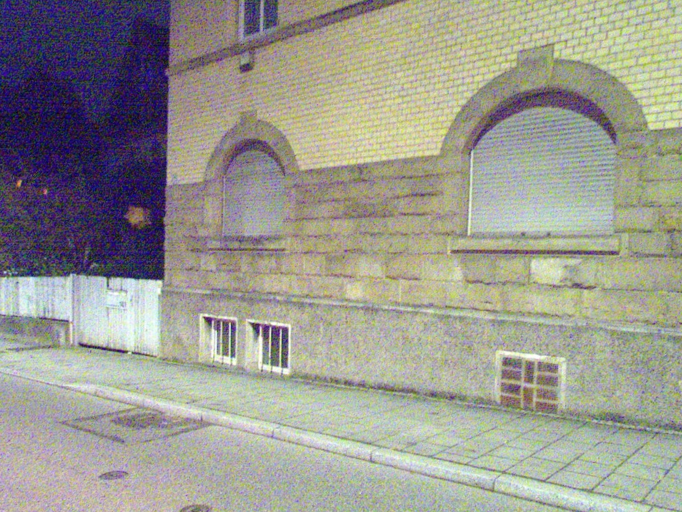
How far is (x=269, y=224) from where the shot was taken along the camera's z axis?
31.0 ft

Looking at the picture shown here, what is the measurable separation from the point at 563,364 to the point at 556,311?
0.52m

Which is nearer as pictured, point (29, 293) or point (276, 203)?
point (276, 203)

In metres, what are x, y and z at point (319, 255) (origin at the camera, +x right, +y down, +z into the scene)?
(-0.29, -0.01, 8.44)

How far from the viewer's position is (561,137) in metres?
6.47

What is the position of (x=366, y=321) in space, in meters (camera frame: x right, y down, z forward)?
(0.32, 0.82, 7.82)

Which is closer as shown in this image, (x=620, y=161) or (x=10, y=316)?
(x=620, y=161)

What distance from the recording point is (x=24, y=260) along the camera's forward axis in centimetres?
1601

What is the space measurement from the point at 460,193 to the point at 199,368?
17.5 ft

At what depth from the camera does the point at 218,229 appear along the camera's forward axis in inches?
399

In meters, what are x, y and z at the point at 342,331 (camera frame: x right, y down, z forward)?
(0.02, 0.97, 8.05)

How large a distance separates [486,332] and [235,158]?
5286 millimetres

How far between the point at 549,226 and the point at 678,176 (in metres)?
1.34

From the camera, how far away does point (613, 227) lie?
6.09m

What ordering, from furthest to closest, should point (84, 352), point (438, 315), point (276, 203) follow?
point (84, 352) > point (276, 203) > point (438, 315)

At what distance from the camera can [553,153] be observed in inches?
257

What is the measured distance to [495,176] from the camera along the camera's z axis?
22.9ft

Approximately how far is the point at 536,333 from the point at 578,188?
1520 millimetres

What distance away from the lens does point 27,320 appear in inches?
570

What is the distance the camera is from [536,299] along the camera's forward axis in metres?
6.38

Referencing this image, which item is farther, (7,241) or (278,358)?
(7,241)

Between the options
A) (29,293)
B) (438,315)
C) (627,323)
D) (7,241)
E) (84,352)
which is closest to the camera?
(627,323)

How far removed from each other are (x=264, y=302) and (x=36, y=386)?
3.56m
